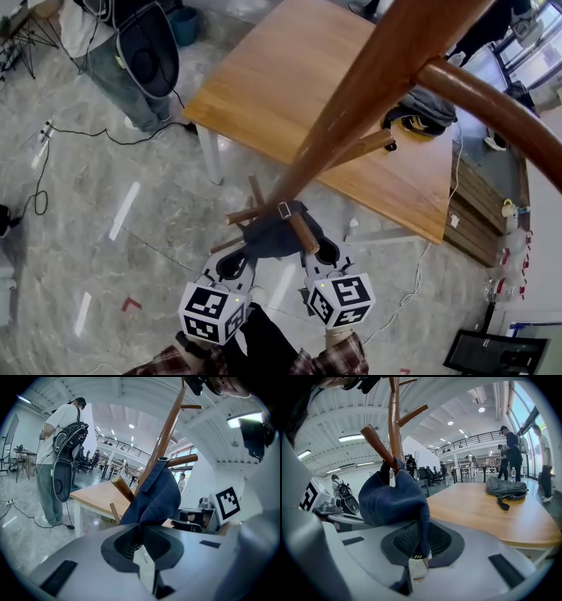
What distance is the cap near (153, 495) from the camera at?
approximately 0.1 metres

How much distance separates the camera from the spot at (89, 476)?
approximately 2.5 metres

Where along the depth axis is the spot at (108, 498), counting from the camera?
approximately 0.5 metres

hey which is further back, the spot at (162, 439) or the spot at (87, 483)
the spot at (87, 483)

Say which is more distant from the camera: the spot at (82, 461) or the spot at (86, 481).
the spot at (82, 461)

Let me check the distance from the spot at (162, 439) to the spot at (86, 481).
approximately 2.5 metres

